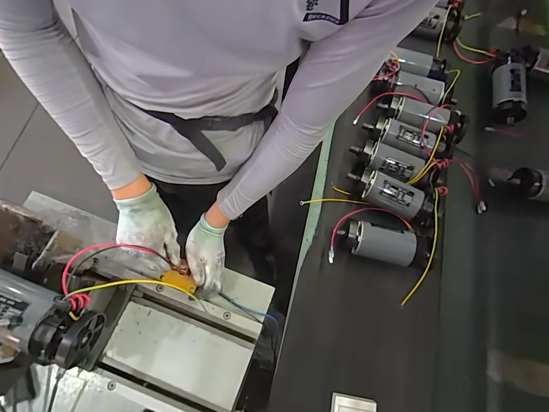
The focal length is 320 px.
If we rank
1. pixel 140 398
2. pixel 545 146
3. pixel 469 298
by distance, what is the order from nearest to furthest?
pixel 140 398 < pixel 469 298 < pixel 545 146

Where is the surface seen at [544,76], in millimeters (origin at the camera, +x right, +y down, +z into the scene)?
(692, -331, 814)

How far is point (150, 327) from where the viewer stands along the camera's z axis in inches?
24.67

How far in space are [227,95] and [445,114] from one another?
0.614 metres

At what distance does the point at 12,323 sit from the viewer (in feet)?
1.310

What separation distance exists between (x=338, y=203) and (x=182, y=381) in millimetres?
507

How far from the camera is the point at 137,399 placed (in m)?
0.588

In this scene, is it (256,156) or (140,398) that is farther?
(140,398)

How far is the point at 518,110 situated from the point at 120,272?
1030 millimetres

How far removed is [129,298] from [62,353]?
0.733ft

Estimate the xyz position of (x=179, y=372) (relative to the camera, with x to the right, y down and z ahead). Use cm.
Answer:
(-17.9, 31.4, 59.8)

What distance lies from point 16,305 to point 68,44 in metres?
0.342

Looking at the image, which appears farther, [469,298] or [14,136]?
[14,136]

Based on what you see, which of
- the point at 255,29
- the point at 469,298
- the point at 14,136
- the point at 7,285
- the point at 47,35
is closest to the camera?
the point at 255,29

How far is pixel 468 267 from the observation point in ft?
2.449

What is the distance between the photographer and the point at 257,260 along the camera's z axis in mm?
1424

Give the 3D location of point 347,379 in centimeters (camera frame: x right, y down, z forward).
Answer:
(15.3, 36.2, 66.4)

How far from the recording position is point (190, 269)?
0.595 meters

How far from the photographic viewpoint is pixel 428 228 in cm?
74.1

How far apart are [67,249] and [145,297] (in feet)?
0.558

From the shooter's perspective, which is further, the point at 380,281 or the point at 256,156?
the point at 380,281

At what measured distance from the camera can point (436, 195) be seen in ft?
2.354

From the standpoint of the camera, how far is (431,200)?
0.717 m
